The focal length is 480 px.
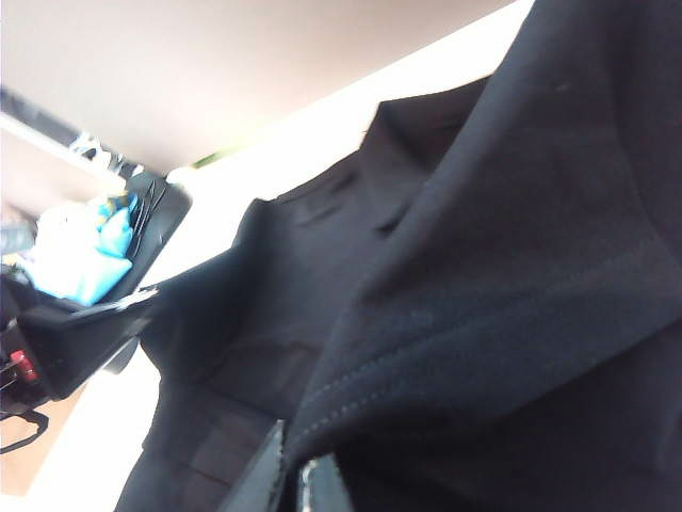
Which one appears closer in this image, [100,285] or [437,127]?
[437,127]

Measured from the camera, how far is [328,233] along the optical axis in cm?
40.4

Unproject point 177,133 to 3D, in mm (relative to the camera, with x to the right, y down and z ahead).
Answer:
(-228, -162, 654)

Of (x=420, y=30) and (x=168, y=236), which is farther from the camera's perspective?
(x=168, y=236)

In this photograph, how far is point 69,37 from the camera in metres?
0.493

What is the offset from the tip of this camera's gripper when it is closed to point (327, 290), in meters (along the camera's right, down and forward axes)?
(-0.006, -0.010, 0.272)

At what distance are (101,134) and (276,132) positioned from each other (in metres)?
0.274

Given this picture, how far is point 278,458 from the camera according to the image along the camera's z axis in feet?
0.281

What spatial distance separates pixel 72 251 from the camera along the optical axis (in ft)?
2.361

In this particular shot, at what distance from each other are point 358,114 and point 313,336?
0.754 feet

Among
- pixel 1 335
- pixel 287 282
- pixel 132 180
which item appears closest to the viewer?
pixel 1 335

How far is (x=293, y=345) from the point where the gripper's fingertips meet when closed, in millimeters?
277

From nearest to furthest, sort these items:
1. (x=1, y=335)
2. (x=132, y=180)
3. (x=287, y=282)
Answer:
(x=1, y=335), (x=287, y=282), (x=132, y=180)

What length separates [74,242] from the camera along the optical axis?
2.395 ft

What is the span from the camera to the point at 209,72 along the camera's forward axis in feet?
1.675

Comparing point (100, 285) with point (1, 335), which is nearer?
point (1, 335)

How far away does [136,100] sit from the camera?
592mm

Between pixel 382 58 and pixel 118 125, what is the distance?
40.3 cm

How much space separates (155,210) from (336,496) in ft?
2.534

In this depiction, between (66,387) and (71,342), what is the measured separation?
0.030 metres

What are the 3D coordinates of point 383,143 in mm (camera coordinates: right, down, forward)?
(29, -89, 388)

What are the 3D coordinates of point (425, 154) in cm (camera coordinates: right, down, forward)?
(5.8, -7.5, 36.0)

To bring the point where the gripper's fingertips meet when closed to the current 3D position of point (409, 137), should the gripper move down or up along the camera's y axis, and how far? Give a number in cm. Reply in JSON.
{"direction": "up", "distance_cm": 12.8}

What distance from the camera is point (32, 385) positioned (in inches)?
12.43

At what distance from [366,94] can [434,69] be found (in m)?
0.088

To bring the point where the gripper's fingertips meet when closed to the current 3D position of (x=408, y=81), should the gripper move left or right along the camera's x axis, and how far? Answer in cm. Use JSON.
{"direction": "right", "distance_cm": 6.3}

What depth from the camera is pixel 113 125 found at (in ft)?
2.164
